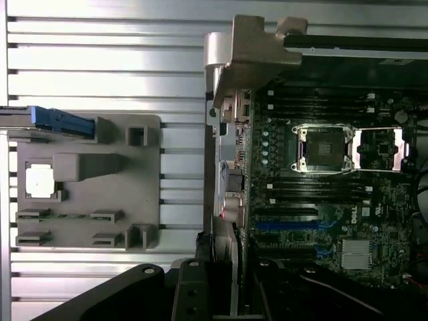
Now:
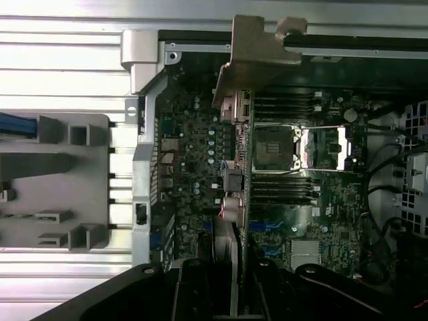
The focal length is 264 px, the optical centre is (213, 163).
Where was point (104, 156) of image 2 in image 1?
[156, 157]
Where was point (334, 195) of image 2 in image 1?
[384, 195]
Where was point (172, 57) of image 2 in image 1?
hidden
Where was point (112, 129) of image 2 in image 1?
[163, 130]
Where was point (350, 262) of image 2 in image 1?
[399, 261]
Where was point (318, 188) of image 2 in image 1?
[370, 188]
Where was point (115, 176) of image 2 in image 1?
[165, 177]
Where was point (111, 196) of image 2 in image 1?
[162, 197]
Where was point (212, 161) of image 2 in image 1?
[266, 162]
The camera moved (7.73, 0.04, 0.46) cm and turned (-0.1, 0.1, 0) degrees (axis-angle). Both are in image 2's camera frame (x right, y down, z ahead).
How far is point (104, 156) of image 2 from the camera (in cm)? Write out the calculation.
In image 1: (156, 157)
Lens distortion: small
Without the rotation = (156, 157) rotated by (0.1, -0.1, 0) degrees = (156, 157)
Shift in x = 156 − 104 = 52 px
Pixels from centre = 156 − 213 = -57 px
Depth = (focal length × move right − pixels from centre × move ahead) ÷ shift = (264 × 7.73 − (-57) × 0.46) ÷ 52 = (2040.72 − (-26.22)) ÷ 52 = 2066.94 ÷ 52 = 39.7 cm
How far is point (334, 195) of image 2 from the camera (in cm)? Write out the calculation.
In image 1: (384, 195)
Lens distortion: small
Without the rotation = (384, 195) rotated by (0.1, -0.1, 0) degrees = (383, 194)
Shift in x = 383 − 334 = 49 px
Pixels from centre = 383 − 213 = 170 px
Depth = (focal length × move right − pixels from centre × move ahead) ÷ shift = (264 × 7.73 − 170 × 0.46) ÷ 49 = (2040.72 − 78.2) ÷ 49 = 1962.52 ÷ 49 = 40.1 cm
